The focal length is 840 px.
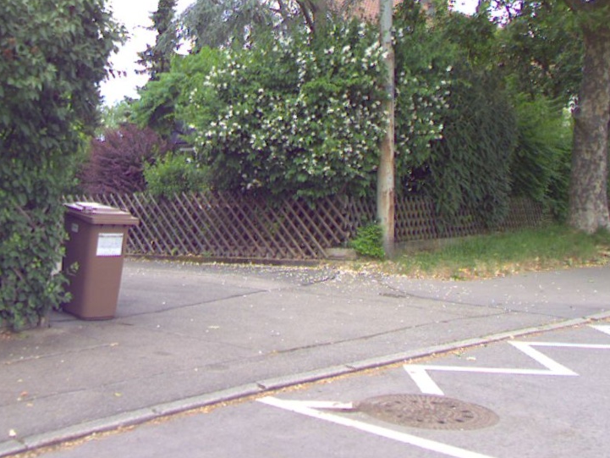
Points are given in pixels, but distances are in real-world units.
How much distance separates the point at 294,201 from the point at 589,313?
471cm

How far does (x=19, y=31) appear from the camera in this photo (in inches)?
242

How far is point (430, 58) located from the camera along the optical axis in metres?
13.1

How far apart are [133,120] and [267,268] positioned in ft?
18.0

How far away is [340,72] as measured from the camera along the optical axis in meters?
12.4

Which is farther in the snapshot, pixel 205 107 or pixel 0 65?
pixel 205 107

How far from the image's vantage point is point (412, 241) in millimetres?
14508

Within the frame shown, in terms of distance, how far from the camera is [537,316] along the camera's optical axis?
31.5 ft

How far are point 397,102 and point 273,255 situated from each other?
9.47ft

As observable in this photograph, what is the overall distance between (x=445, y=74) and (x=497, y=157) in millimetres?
4494

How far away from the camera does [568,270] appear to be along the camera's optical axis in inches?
516

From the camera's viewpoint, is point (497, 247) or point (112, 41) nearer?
point (112, 41)

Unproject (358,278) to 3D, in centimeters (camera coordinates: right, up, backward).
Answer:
(65, -63, -1178)

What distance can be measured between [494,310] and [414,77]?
166 inches

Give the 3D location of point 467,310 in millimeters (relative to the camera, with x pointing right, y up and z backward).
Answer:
(1636, -802, -9675)

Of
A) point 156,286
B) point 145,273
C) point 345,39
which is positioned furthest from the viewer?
point 345,39

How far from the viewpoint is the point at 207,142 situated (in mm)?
12495

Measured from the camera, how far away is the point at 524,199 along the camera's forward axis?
19.9m

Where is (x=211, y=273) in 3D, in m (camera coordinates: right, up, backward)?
(-1.28, -0.60, -11.65)

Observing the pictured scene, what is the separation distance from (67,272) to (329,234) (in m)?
6.07

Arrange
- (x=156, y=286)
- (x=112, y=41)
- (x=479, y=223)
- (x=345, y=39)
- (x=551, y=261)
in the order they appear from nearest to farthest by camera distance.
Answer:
1. (x=112, y=41)
2. (x=156, y=286)
3. (x=345, y=39)
4. (x=551, y=261)
5. (x=479, y=223)

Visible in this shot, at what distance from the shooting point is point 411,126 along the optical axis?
13.3m

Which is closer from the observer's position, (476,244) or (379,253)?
(379,253)
